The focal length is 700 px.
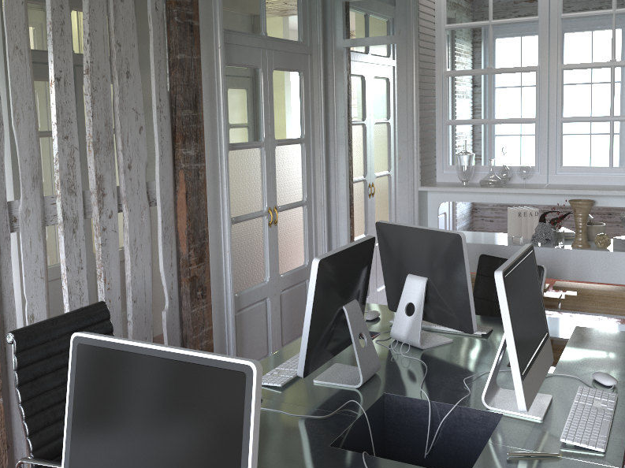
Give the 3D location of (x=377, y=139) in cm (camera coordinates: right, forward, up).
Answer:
(54, 570, 78)

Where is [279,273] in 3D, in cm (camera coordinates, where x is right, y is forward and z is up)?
(-21, 438, -24)

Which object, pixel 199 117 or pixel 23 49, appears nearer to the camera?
pixel 23 49

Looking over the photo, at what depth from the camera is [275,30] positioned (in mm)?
4177

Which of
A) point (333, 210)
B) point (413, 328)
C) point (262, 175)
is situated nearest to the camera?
point (413, 328)

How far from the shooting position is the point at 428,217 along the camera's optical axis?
4732mm

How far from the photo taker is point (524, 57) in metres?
4.43

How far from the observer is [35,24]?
5.43m

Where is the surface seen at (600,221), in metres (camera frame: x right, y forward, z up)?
(3.10, 7.59, 0.14)

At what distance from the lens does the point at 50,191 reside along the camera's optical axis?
5.68 metres

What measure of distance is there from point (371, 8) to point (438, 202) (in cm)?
136

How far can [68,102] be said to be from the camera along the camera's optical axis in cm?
276

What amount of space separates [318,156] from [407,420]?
2.56 meters

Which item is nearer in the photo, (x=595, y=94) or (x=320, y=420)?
(x=320, y=420)

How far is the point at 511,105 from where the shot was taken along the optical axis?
178 inches

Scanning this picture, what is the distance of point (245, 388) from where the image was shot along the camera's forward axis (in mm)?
1334

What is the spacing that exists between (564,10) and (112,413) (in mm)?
3853

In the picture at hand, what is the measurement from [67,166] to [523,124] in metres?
2.95

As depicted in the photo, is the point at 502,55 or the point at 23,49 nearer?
the point at 23,49

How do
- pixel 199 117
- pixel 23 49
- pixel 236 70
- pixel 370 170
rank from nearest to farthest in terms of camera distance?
pixel 23 49 < pixel 199 117 < pixel 236 70 < pixel 370 170

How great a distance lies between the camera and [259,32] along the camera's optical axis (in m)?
4.02

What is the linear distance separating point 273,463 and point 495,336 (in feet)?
4.51

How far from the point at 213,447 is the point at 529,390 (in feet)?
3.66
